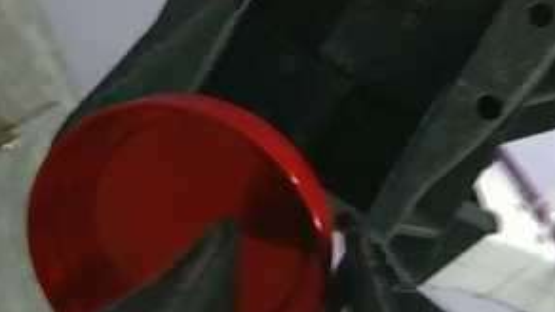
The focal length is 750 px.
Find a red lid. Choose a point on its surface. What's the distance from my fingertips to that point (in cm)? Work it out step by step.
Where the fingertips would meet: pixel (292, 240), depth ≈ 14.9 cm
Red lid: pixel (137, 179), depth ≈ 15.5 cm
Ahead = object depth − fingertip depth = 15.5 − 14.9 = 0.6 cm
Right of the fingertips ≈ -3.2 cm
Down from the fingertips ≈ -1.2 cm
Straight-line distance = √(ahead² + right² + down²) = √(0.6² + (-3.2)² + (-1.2)²) = 3.5 cm
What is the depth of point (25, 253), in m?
0.579
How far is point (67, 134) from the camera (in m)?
0.146
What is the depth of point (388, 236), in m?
0.166
